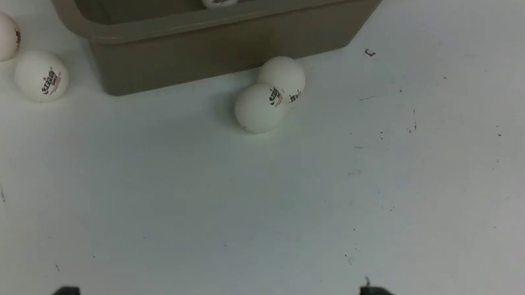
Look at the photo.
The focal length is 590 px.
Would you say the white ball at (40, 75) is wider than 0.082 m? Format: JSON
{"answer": false}
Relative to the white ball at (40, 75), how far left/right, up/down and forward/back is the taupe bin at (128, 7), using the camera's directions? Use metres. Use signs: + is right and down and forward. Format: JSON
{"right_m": 0.053, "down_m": -0.082, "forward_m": 0.104}
